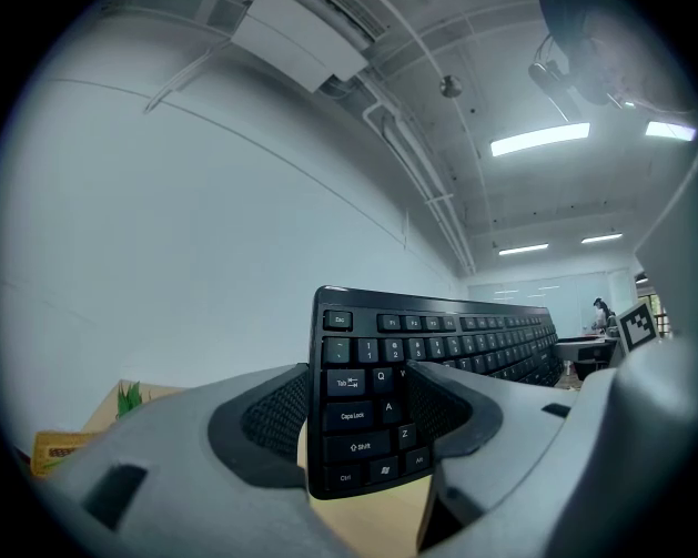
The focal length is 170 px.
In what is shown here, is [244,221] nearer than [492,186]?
Yes

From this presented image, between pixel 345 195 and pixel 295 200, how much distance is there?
41.6 cm

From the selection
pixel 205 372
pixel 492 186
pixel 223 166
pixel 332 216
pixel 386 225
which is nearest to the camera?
pixel 205 372

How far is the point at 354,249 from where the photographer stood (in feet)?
3.853

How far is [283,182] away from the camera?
2.650 ft

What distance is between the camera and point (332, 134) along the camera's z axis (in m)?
1.052

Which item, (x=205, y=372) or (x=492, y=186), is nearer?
(x=205, y=372)

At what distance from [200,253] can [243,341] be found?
1.360 ft

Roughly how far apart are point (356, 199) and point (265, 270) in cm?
86.9

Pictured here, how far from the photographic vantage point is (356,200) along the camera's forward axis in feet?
3.993

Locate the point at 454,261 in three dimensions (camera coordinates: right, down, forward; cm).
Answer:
(239.5, -41.1, 343.9)

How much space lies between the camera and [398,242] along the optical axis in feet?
5.381

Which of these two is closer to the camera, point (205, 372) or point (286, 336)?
point (205, 372)

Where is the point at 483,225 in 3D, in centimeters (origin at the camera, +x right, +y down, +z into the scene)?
(279.1, -112.4, 286.3)

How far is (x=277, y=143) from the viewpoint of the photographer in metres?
0.765

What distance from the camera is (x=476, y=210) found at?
8.390 ft

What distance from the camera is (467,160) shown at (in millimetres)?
1714

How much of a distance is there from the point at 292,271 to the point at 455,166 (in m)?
2.603

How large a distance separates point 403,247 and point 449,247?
2.130 meters

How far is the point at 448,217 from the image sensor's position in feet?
6.493

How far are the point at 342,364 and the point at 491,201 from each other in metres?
3.566

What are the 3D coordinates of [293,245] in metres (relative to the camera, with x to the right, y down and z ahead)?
(-0.291, -0.175, 0.849)

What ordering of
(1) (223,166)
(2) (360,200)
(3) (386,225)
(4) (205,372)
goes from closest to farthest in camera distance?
(4) (205,372) → (1) (223,166) → (2) (360,200) → (3) (386,225)
